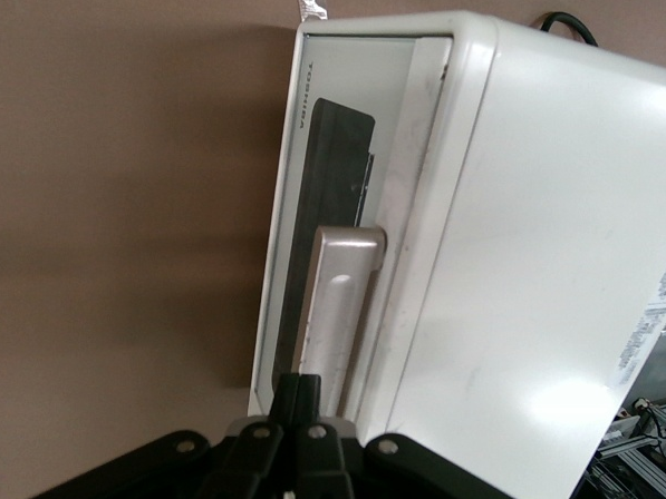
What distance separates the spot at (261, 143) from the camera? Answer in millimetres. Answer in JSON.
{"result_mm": 329}
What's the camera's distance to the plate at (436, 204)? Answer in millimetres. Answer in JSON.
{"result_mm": null}
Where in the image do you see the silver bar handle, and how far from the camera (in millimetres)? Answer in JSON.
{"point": [337, 300], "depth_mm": 177}
